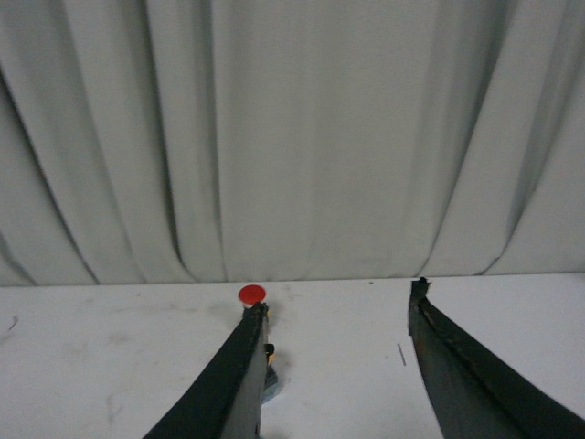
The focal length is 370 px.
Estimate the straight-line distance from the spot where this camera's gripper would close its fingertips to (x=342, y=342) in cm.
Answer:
44.8

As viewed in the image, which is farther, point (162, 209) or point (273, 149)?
point (162, 209)

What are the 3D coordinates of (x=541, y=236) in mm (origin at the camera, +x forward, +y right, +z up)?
(581, 401, -20)

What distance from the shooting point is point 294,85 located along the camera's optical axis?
436 mm

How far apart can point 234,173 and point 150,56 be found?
0.173 meters

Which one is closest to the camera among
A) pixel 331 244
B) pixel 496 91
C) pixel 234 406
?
pixel 234 406

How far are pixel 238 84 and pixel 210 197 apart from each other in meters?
0.169

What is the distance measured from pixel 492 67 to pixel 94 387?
0.643 metres

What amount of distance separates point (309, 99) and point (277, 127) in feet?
0.176

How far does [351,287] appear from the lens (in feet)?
2.034

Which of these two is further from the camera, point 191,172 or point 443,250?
point 443,250

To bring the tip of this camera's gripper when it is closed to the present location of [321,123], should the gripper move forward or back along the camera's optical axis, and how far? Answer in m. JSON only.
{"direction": "forward", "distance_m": 0.364}

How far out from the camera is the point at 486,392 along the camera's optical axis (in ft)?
0.212

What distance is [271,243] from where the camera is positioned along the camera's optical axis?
57.6cm

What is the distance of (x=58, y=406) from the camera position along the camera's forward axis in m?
0.442

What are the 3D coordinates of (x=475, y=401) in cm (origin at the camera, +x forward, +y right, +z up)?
(6.8, 3.4, -3.3)

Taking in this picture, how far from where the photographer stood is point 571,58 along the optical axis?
435mm

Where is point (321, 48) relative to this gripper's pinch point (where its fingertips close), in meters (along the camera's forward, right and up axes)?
(0.314, 0.025, 0.223)

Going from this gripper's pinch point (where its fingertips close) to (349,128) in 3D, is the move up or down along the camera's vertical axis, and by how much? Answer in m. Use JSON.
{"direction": "up", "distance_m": 0.145}

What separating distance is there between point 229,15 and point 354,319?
439 mm

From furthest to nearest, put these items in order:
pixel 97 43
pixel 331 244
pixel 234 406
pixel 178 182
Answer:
pixel 331 244 > pixel 178 182 > pixel 97 43 > pixel 234 406

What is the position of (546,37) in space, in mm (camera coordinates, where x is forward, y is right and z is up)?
(408, 287, 212)

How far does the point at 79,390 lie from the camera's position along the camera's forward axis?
0.459 meters

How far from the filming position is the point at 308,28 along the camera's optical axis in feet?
1.319

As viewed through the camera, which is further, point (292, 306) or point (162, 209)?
point (292, 306)

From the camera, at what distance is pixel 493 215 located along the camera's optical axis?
554 millimetres

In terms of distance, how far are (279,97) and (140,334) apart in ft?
1.293
